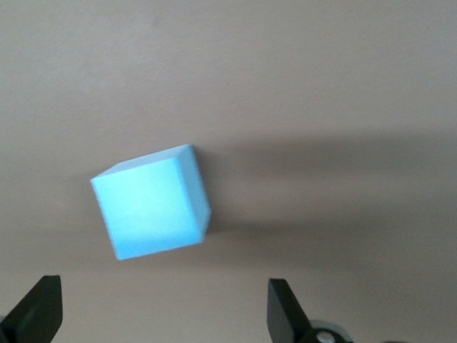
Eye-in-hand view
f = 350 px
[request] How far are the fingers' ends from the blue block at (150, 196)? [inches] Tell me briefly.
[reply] 2.9 inches, roughly.
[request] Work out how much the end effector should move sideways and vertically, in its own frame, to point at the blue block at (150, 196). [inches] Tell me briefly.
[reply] You'd move 0.6 inches left and 1.1 inches up.
